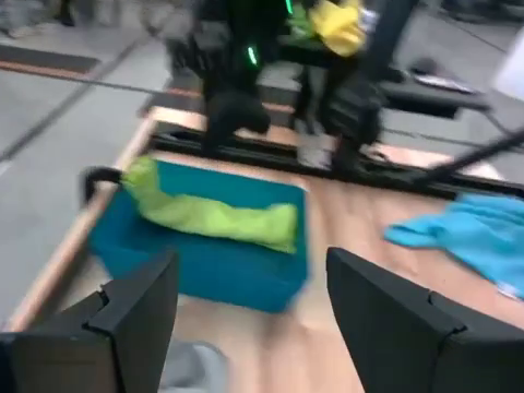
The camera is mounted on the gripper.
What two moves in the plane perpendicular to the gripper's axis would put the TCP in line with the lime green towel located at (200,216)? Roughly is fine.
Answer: Left: 4 centimetres / down: 14 centimetres
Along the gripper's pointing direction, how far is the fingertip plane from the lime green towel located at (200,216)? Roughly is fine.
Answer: About 37 centimetres
